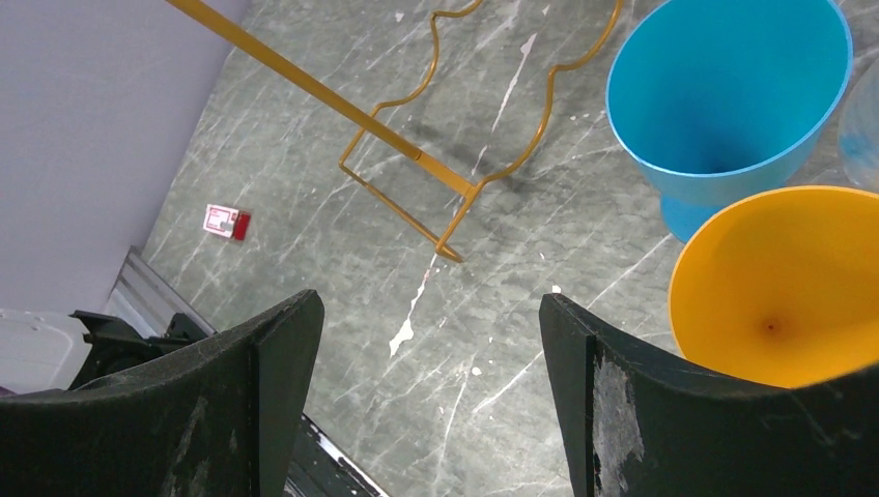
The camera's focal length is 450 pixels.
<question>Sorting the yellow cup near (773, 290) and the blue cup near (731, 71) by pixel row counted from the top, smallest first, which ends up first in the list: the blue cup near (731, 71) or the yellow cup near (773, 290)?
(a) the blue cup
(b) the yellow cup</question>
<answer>a</answer>
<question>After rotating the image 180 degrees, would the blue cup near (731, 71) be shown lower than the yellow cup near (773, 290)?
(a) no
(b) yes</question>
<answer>b</answer>
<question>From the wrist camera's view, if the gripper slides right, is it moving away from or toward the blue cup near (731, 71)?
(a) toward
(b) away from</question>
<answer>a</answer>
